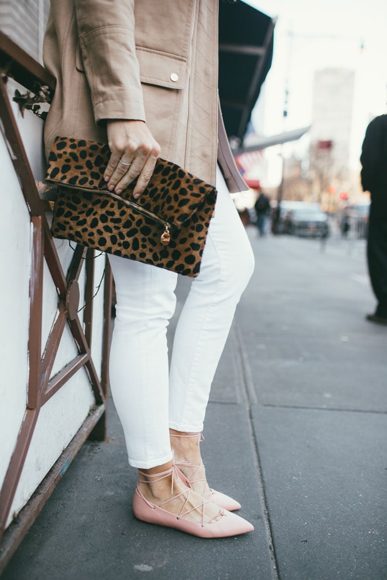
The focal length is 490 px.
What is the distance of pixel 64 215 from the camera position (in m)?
1.20

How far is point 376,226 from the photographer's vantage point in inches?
185

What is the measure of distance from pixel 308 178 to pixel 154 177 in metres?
66.9

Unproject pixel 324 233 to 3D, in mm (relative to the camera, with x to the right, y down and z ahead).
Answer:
(3996, -1715, 15062)

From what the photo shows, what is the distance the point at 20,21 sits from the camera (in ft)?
12.9

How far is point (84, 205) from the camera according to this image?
1.20 metres

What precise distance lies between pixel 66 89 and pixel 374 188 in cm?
388

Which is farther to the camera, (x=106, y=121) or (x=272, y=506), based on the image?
(x=272, y=506)

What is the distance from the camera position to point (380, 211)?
15.1ft

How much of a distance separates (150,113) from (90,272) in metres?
0.61

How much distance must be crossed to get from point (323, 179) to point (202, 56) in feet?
206

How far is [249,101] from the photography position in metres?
6.11

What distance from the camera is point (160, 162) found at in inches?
47.1

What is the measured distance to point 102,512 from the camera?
150 centimetres

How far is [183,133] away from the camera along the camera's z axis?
4.21ft

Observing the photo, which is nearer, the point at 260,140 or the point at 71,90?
the point at 71,90

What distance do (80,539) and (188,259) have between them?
842 mm

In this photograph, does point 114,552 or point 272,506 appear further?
point 272,506

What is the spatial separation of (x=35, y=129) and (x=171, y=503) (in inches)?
42.0

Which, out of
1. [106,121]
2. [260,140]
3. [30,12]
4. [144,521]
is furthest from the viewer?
[260,140]

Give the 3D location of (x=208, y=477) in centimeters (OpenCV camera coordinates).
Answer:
(5, 67, 176)

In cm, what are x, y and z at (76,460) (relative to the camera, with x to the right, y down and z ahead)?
(-43, 62, 180)

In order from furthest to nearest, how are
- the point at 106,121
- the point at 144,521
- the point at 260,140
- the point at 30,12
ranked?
the point at 260,140, the point at 30,12, the point at 144,521, the point at 106,121
